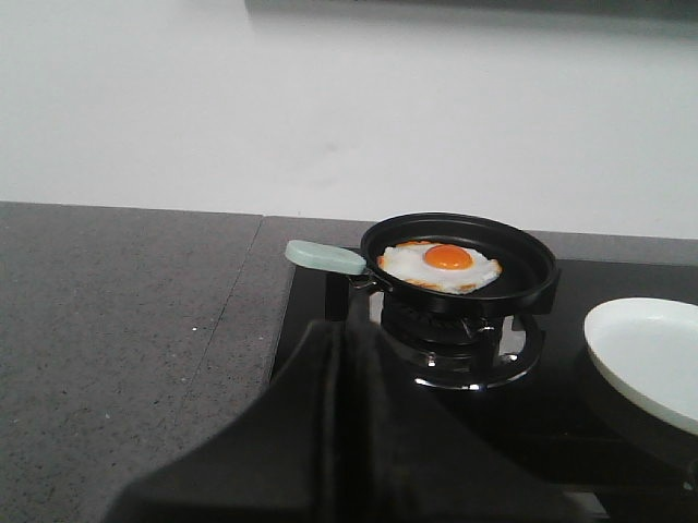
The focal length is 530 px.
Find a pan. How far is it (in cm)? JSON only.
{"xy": [525, 264], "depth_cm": 47.9}
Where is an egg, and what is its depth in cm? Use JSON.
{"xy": [454, 269], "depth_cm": 45.9}
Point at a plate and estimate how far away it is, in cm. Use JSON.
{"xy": [640, 338], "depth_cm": 48.2}
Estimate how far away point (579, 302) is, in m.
0.568
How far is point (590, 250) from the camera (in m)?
0.706
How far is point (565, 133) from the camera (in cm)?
69.9
